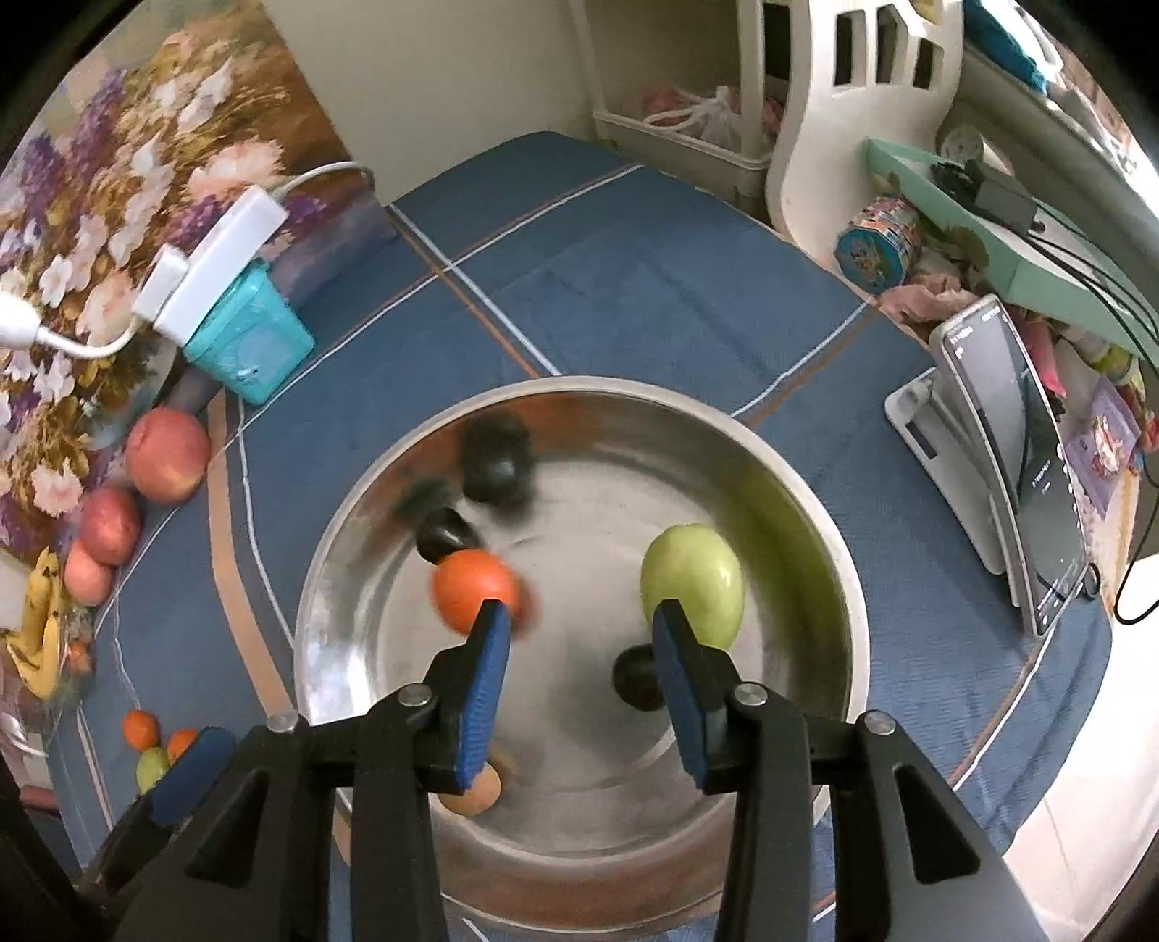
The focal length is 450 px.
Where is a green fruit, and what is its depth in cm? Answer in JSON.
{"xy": [689, 564], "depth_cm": 15.1}
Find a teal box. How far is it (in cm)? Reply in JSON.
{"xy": [251, 341], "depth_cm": 23.7}
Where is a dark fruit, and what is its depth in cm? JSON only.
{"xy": [634, 672], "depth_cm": 15.7}
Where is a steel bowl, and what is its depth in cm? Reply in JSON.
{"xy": [597, 842], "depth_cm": 14.7}
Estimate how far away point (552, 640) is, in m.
0.185
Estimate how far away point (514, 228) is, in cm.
29.0
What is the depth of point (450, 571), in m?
0.165
